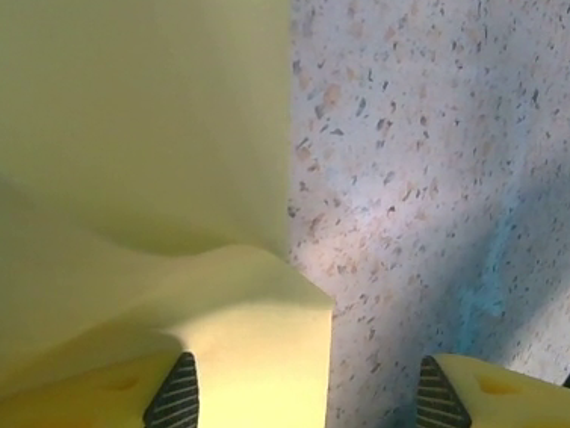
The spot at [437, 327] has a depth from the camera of 165 millimeters.
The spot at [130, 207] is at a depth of 80 millimeters.
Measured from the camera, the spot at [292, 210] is 106 millimeters away.
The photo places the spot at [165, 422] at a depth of 81 millimeters.
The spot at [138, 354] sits 88 millimeters from the camera.
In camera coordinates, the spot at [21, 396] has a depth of 76 millimeters.
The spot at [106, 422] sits 70 millimeters from the camera.
